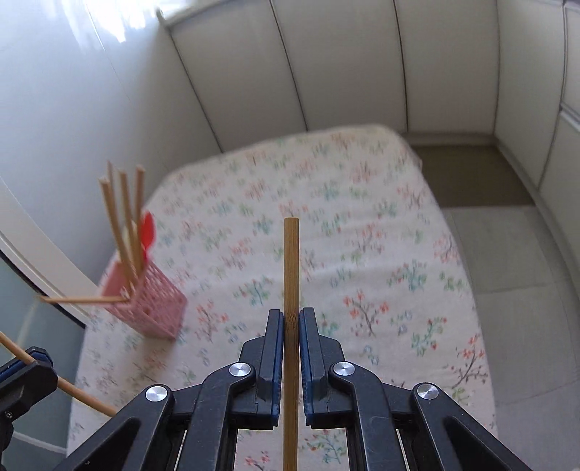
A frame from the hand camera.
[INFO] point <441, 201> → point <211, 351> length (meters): 0.806
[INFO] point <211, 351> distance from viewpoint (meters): 0.311
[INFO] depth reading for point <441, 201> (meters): 0.782
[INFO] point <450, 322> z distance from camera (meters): 0.258
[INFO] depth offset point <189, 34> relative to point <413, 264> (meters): 0.394
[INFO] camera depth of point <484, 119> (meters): 0.800
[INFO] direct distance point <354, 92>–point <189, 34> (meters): 0.652
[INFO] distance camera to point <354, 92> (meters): 0.850
